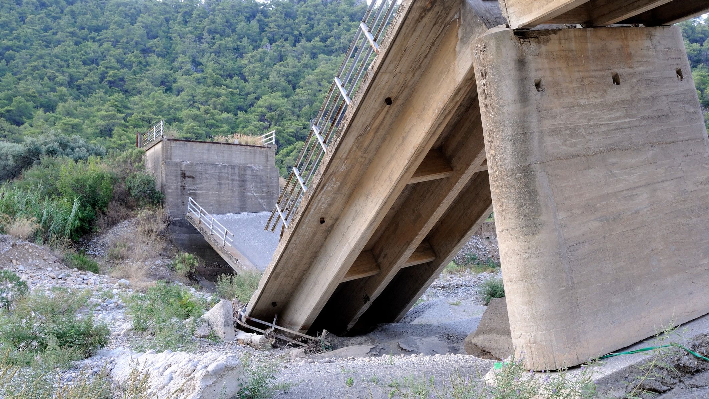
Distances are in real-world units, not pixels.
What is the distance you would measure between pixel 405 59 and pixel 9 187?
22.5 m

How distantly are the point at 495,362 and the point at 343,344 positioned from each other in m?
3.57

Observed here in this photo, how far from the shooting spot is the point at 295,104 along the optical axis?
164 ft

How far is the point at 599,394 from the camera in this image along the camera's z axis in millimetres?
3453

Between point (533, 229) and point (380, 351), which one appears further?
point (380, 351)

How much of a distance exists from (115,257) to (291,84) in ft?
135

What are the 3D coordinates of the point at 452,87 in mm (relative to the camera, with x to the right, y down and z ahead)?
(1088, -1242, 5285)

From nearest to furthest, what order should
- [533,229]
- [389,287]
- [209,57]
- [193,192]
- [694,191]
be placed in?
[533,229] → [694,191] → [389,287] → [193,192] → [209,57]

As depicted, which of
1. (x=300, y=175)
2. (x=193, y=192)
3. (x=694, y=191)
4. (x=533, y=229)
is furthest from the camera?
(x=193, y=192)

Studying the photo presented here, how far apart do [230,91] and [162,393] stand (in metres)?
52.2

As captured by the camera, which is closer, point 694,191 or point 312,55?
point 694,191

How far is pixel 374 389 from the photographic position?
14.9 ft

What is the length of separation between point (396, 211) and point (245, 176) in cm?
1576

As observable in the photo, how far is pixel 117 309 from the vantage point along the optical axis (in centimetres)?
979

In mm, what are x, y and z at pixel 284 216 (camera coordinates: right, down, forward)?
(-1078, 257, 7359)

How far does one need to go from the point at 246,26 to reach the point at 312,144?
68703 millimetres

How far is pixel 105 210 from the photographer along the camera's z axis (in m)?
20.7

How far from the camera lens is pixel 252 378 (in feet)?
14.8

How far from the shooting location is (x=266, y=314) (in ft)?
29.2

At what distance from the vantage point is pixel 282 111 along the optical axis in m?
48.2

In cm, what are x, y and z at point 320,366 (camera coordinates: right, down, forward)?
(-41, 202, 579)

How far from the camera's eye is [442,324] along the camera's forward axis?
10.3 metres

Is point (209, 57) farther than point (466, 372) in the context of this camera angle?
Yes
